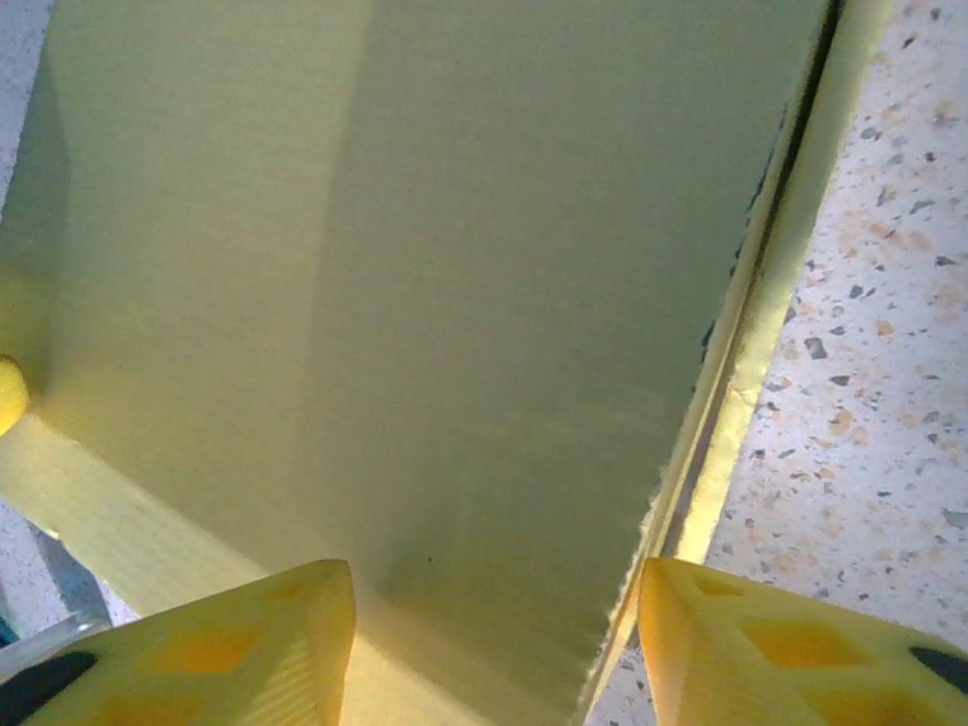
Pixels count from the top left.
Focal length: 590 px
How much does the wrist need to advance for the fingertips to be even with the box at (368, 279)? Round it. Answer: 3 cm
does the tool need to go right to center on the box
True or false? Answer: False
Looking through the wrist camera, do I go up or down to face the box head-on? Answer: Up
